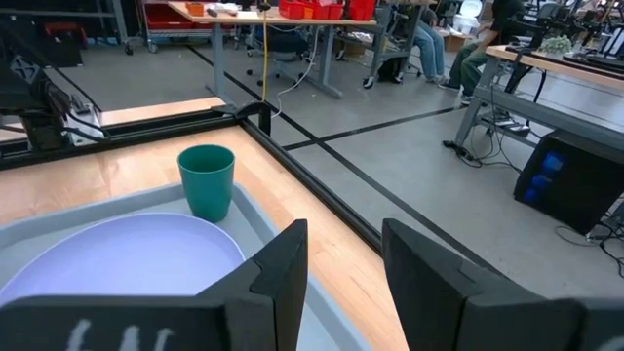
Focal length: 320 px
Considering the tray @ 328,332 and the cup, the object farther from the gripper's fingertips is the cup.
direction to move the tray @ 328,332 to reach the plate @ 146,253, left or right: left
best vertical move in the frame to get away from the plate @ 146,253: up
